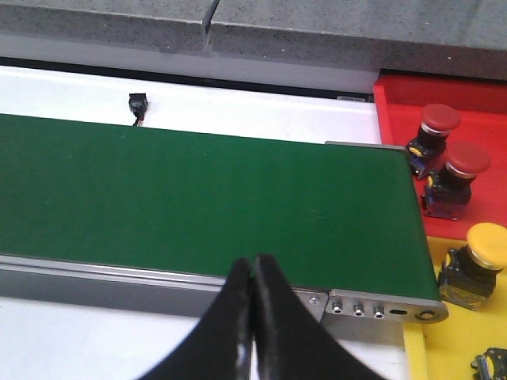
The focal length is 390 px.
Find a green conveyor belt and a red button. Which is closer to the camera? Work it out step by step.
Green conveyor belt: at (93, 193), depth ≈ 32.0 cm
Red button: at (440, 118), depth ≈ 38.5 cm
Depths: 32.0 < 38.5
Answer: green conveyor belt
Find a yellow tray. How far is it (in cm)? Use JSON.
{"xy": [442, 348], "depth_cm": 31.1}
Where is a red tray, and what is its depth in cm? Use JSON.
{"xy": [402, 95], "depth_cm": 51.6}
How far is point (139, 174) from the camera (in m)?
0.336
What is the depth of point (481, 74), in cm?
47.1
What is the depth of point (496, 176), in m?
0.437
